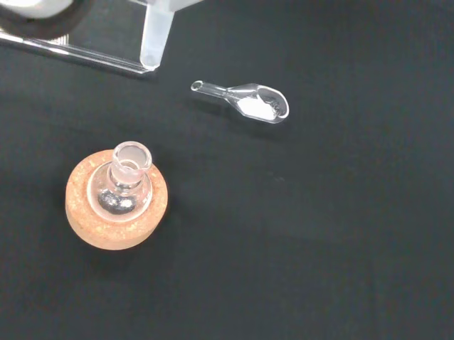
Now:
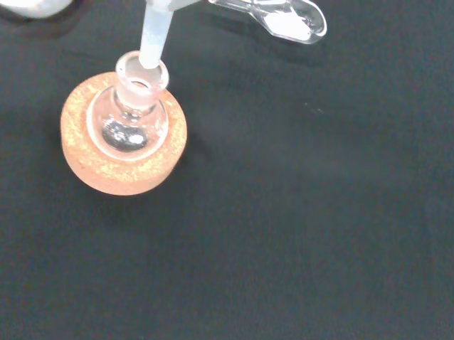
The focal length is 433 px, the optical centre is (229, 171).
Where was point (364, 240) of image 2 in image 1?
[318, 291]
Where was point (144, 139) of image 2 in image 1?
[132, 204]
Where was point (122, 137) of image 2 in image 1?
[114, 203]
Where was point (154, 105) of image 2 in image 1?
[140, 181]
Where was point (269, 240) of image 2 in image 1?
[235, 290]
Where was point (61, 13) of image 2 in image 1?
[68, 96]
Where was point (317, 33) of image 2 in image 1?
[281, 115]
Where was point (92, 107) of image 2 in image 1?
[92, 178]
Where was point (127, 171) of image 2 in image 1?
[117, 230]
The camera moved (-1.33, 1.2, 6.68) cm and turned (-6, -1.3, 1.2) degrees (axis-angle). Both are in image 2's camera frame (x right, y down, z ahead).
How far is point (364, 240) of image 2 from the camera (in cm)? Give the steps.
Same point in image 1: (318, 291)
Lens distortion: small
With the camera's turn undone = (318, 291) rotated by (6, 1.3, -1.2) degrees = (328, 242)
Disparity in x = 328 - 364 = -36 px
Pixels from centre = 328 - 229 = 99 px
Depth = (focal length * move right - pixels from centre * move ahead) / disparity = (433 * (-1.33) - 99 * 6.68) / (-36) = (-575.89 - 661.32) / (-36) = -1237.21 / (-36) = 34.4 cm
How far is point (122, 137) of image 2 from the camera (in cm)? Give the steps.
Same point in image 1: (114, 203)
Lens distortion: small
With the camera's turn undone = (114, 203) rotated by (6, 1.3, -1.2) degrees = (125, 160)
Disparity in y = 160 - 137 = 23 px
Pixels from centre = 160 - 171 = -11 px
Depth = (focal length * move down - pixels from centre * move ahead) / disparity = (433 * 1.2 - (-11) * 6.68) / 23 = (519.6 - (-73.48)) / 23 = 593.08 / 23 = 25.8 cm
